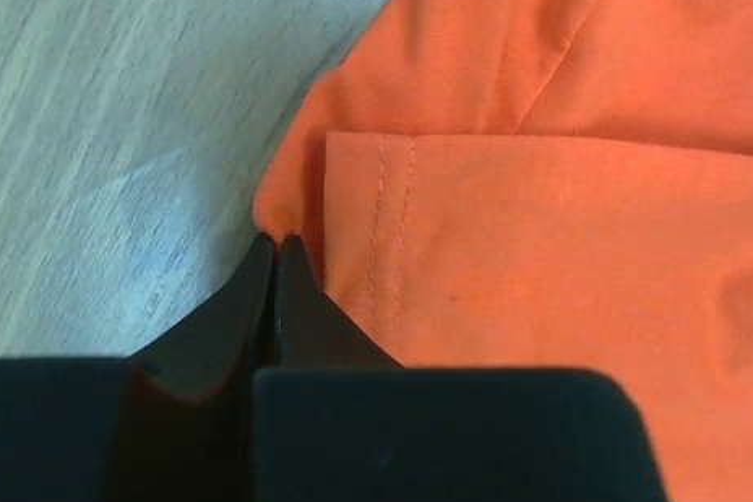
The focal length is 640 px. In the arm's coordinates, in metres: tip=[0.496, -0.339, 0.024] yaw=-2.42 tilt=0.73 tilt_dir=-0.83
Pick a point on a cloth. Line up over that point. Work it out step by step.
Cloth: at (554, 168)
Spot straight below the gripper: (280, 236)
Offset right in the image ≈ 0.062 m
Offset up in the image ≈ 0.017 m
Image right, in the arm's axes = (cos(yaw), sin(yaw)) = (cos(-2.42), sin(-2.42)) = (-0.751, -0.661)
Image up, in the arm's axes = (-sin(yaw), cos(yaw)) = (0.661, -0.751)
Move = offset right · image right + offset up · image up = 0.062 · (-0.751, -0.661) + 0.017 · (0.661, -0.751) = (-0.035, -0.054) m
Target = tip + move = (0.496, -0.339) + (-0.035, -0.054) = (0.461, -0.393) m
Distance to move = √((-0.035)² + (-0.054)²) = 0.064 m
Already lined up (within 0.02 m)? 0.064 ≥ 0.02, so no
